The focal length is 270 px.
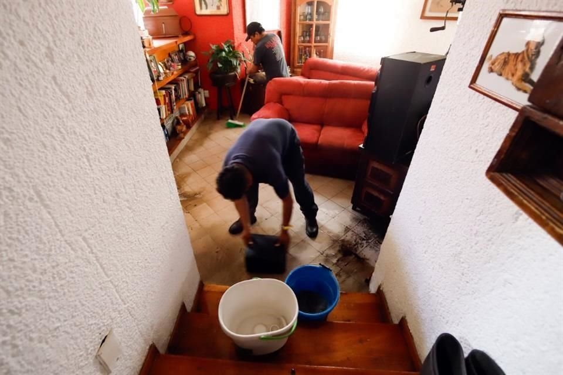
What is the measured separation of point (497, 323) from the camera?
67 centimetres

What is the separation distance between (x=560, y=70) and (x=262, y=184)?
2.42m

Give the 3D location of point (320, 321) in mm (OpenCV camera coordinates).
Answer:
(189, 653, 1313)

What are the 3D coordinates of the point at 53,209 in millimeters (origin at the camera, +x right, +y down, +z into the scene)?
(-464, 45, 551)

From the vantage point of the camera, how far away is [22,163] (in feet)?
1.58

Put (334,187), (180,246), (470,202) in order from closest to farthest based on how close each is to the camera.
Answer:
(470,202)
(180,246)
(334,187)

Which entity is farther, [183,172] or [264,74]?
[264,74]

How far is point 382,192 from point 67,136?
6.38 feet

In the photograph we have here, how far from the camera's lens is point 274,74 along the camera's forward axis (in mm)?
3557

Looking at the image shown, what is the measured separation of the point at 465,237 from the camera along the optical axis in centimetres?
82

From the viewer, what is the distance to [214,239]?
2184 millimetres

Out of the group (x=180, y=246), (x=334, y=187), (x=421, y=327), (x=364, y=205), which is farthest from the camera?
(x=334, y=187)

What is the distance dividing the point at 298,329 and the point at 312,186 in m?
1.64

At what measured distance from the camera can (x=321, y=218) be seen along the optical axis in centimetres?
238

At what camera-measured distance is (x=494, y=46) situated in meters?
0.67

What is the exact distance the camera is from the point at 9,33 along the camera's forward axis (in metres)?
0.45

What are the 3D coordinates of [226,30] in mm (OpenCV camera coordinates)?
(-752, -2129, 3676)

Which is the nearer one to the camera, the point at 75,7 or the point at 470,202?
the point at 75,7

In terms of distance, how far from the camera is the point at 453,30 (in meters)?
3.88

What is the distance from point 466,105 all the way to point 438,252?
1.66ft

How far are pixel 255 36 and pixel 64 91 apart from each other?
10.8ft

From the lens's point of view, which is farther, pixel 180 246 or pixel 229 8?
pixel 229 8

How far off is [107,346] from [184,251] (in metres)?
0.65
